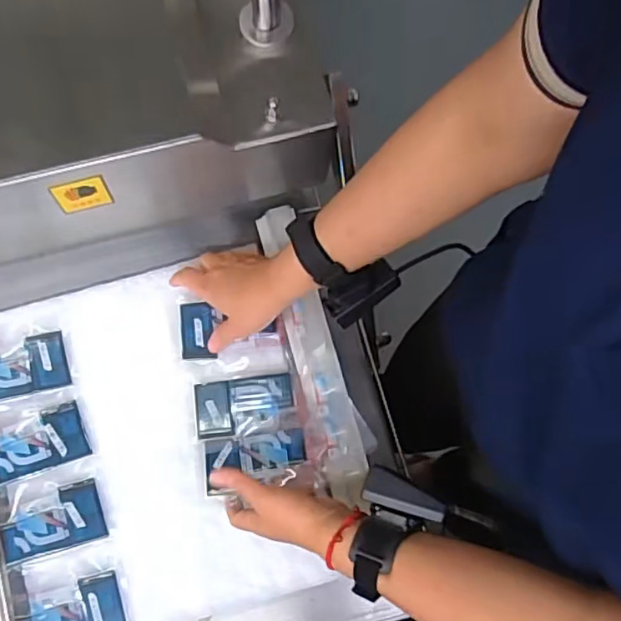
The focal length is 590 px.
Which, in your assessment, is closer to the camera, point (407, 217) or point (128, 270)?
point (407, 217)

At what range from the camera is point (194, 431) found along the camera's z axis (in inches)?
23.75

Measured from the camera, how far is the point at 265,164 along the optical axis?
0.60 metres

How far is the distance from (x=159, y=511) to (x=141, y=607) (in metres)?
0.10

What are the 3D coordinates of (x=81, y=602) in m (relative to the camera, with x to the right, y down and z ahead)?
(-0.228, 0.289, 0.523)

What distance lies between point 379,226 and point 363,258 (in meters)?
0.04

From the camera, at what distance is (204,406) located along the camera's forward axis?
0.61m

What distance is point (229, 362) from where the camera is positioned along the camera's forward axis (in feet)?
2.06

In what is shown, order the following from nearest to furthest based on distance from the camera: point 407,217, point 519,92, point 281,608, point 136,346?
point 519,92, point 407,217, point 281,608, point 136,346

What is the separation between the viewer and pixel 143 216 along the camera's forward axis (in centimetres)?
62.0

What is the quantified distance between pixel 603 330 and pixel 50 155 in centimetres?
45.2

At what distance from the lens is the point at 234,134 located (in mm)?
682

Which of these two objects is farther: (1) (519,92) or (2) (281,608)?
(2) (281,608)

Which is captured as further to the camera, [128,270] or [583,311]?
[128,270]

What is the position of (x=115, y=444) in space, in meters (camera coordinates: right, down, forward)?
(-0.209, 0.143, 0.592)

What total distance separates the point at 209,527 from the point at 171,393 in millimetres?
149

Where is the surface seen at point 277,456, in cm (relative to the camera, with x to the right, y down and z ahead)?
(-3.5, 15.0, 58.0)

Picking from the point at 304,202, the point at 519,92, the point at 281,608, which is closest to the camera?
the point at 519,92

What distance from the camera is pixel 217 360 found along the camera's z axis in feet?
2.06

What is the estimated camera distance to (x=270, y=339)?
2.078 ft

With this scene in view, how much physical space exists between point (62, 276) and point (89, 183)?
16.5cm

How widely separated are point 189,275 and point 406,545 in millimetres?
336

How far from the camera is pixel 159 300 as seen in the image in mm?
639
